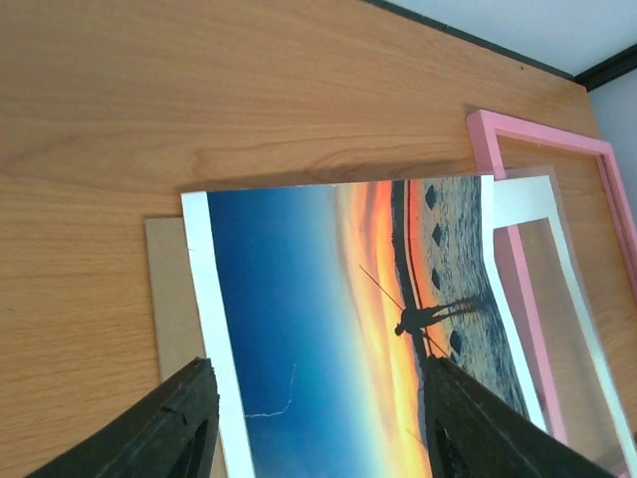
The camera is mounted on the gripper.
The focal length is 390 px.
The brown backing board located at (164, 289) is how far from the camera? Measure in cm. 24.1 cm
I want the one farther from the camera, the surface at (452, 66) or the surface at (148, 91). The surface at (452, 66)
Quick check: how far is the brown backing board located at (164, 289) from the surface at (599, 166)? Measure in cm. 67.3 cm
Range to the surface at (599, 166)? Measure in cm. 61.0 cm
So how far is the surface at (307, 48) from the surface at (452, 66)? Measure in cm. 21.2 cm
Estimate the distance that separates the surface at (504, 320) and the surface at (265, 440). Measure in cm. 25.8 cm
Please compute the straight-line distance between the surface at (148, 91) and the surface at (303, 344). Measure in cm. 20.6 cm
What depth would a depth sensor at the camera report for the surface at (303, 344)? Measure in cm. 27.8 cm
